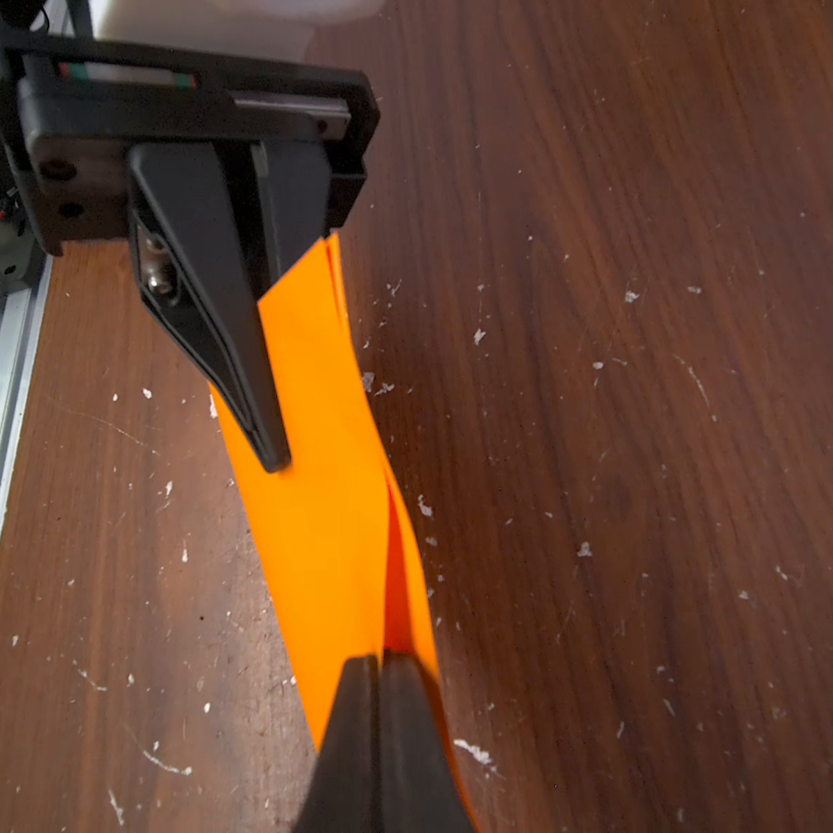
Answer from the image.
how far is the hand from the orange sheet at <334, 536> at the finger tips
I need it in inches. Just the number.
1
